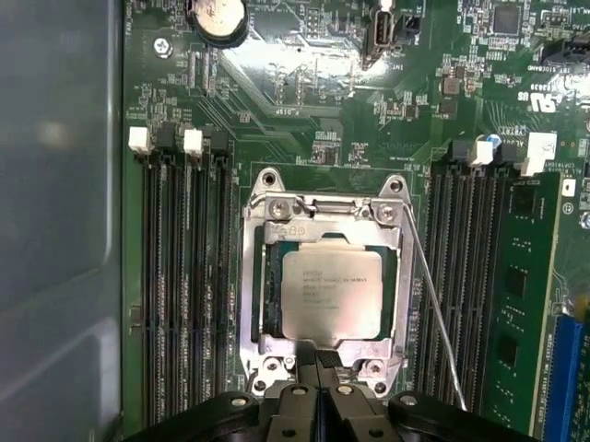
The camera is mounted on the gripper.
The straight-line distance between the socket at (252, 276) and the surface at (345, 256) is 42mm.
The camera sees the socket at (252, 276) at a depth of 162mm.
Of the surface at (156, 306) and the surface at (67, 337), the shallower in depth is the surface at (67, 337).
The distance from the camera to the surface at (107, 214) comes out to 151mm.
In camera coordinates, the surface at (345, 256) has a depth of 157mm.
